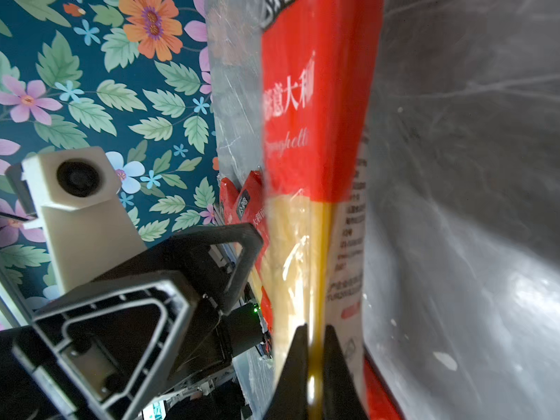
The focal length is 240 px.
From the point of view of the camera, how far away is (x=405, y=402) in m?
0.164

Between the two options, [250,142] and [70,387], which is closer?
[70,387]

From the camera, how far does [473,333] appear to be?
0.110 meters

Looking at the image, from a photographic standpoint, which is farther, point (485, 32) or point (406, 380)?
point (406, 380)

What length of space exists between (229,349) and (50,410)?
0.858ft

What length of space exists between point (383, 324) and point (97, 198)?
207 mm

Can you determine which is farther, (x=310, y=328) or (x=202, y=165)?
(x=202, y=165)

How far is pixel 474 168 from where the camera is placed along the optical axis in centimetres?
9.5

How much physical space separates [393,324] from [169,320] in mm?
141

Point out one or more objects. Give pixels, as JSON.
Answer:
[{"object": "long red-and-clear plastic spaghetti pack", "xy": [311, 145]}]

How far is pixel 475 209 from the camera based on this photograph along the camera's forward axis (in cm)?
9.8

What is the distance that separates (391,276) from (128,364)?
5.94 inches

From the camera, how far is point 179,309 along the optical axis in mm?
100

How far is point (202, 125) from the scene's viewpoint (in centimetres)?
54.8

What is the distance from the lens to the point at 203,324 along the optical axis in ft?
0.566

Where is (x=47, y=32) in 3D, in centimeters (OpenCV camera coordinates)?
(-34.2, -24.8, 40.1)

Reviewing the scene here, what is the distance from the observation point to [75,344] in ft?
0.393

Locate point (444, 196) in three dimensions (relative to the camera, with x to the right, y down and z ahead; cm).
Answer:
(8.4, -0.6, 10.9)
